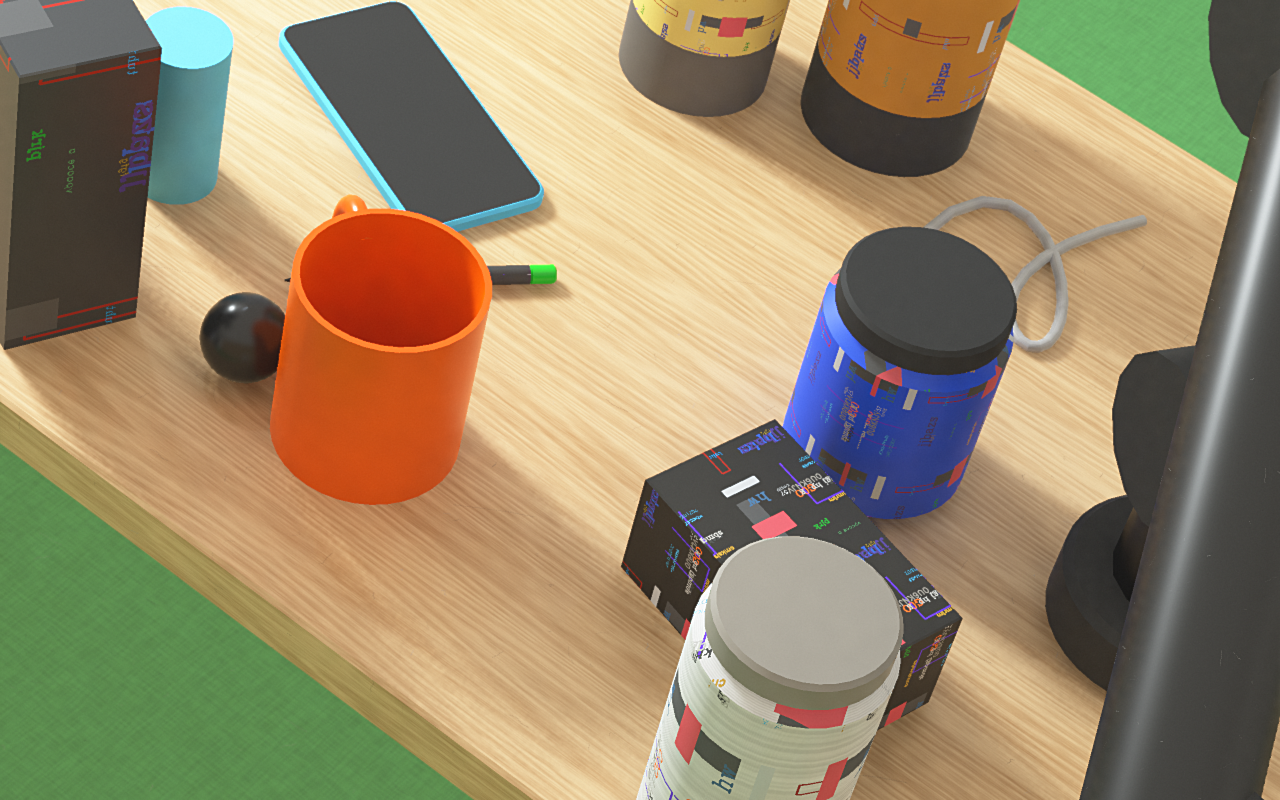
Input: I'm trying to figure out if the mug at pixel (367, 392) or the phone at pixel (410, 116) is closer to the camera. Which?
Output: the mug
Input: Using depth, how far is the phone at pixel (410, 116) from the spot at (946, 128)? Report lengths in meters.
Output: 0.26 metres
Input: Which one is farther, camera-wise: the spot at (946, 128) or the spot at (130, 53)?
Output: the spot at (946, 128)
